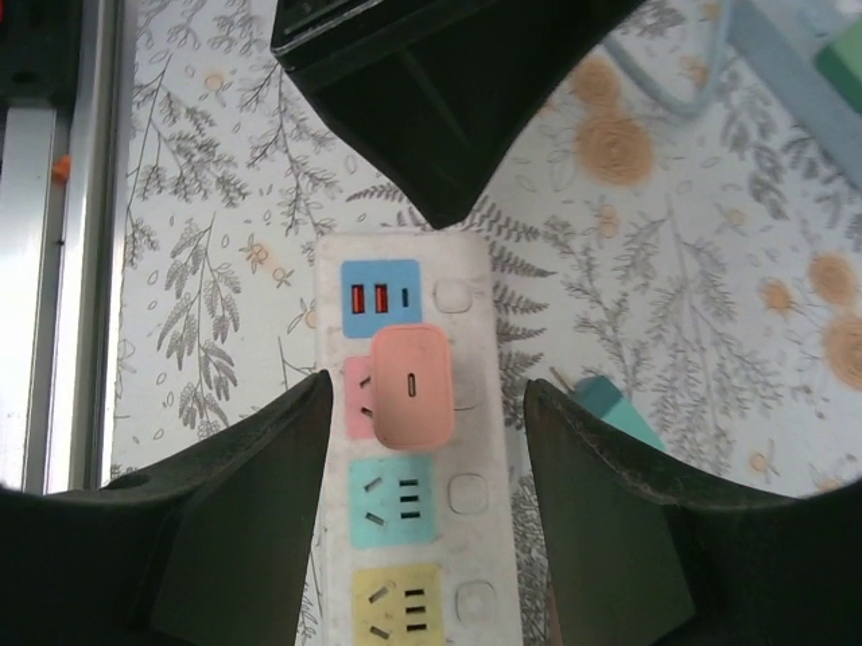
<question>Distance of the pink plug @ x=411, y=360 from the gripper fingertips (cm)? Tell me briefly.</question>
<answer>From the end effector fingertips to the pink plug @ x=411, y=360 it is 3.4 centimeters.</answer>
